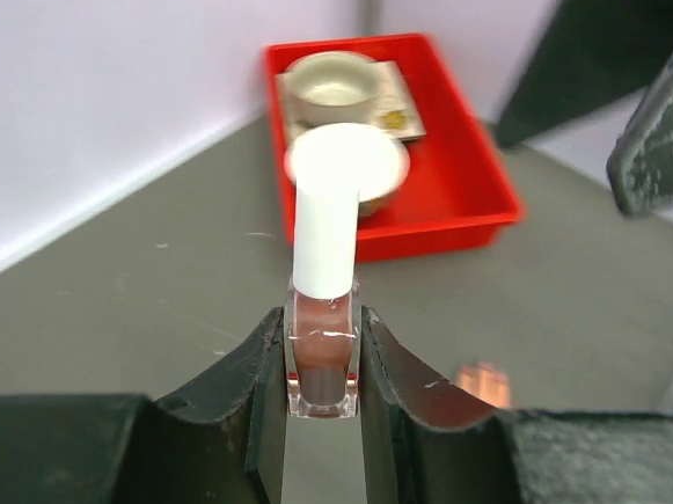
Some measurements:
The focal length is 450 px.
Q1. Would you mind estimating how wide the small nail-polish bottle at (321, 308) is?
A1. 1.8 centimetres.

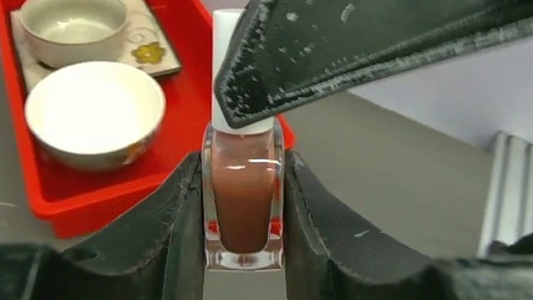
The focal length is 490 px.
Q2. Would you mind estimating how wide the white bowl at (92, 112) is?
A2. 15.2 centimetres.

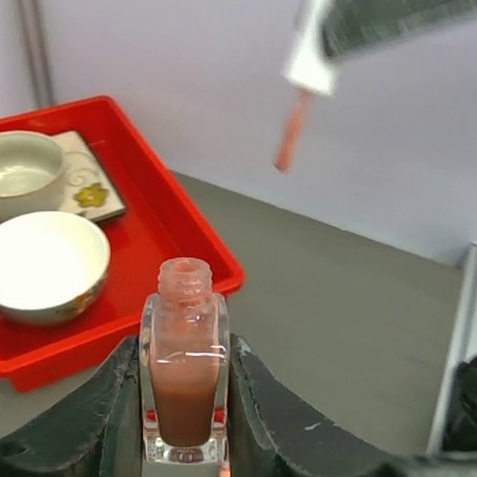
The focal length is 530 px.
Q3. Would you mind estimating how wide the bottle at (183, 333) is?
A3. 2.0 centimetres.

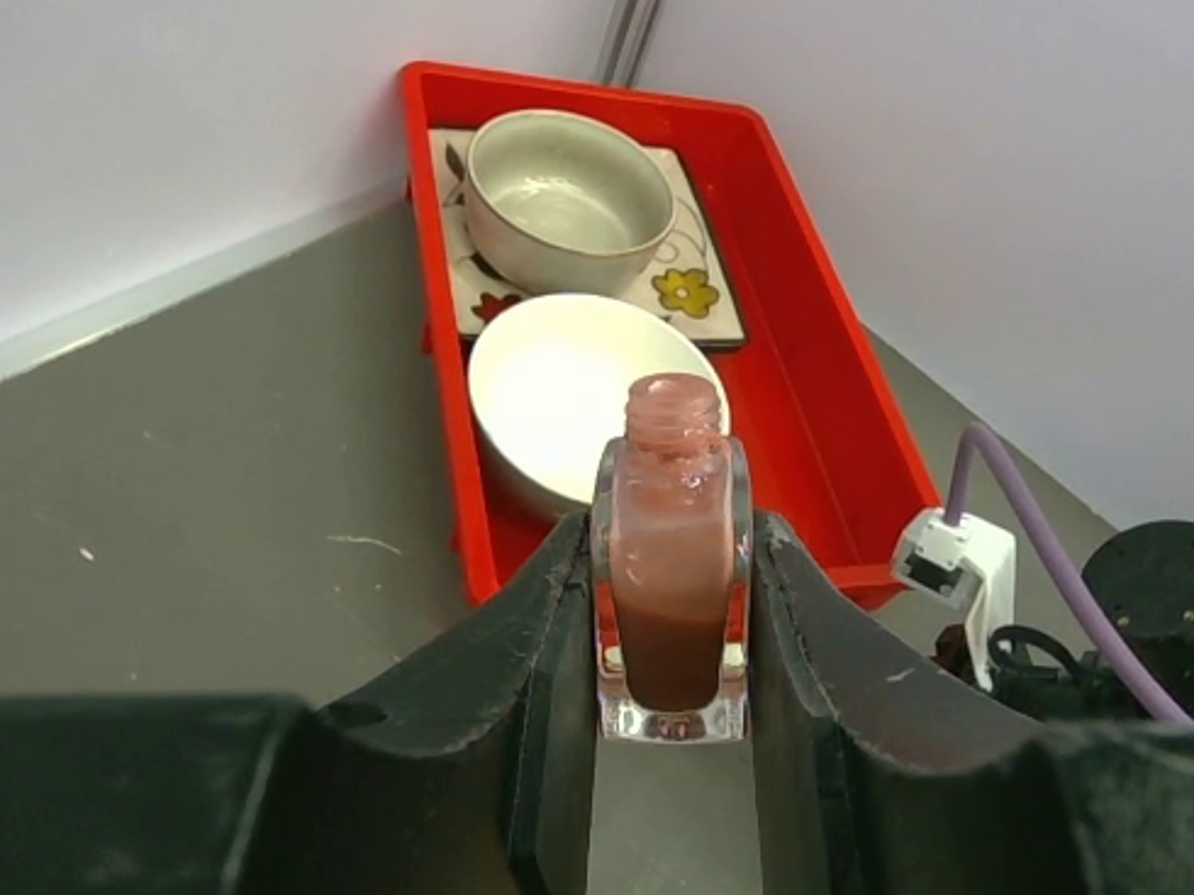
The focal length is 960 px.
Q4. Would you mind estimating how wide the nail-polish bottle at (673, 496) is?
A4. 1.9 centimetres.

